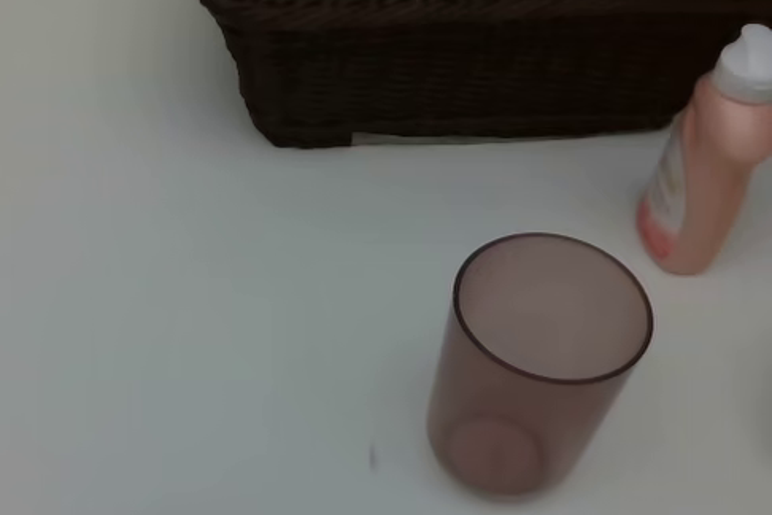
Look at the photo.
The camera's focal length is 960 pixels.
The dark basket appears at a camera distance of 47 cm.
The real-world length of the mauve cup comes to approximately 11 cm.
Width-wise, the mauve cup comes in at 6 cm.
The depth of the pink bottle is 42 cm.
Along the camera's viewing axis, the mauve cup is 38 cm out.
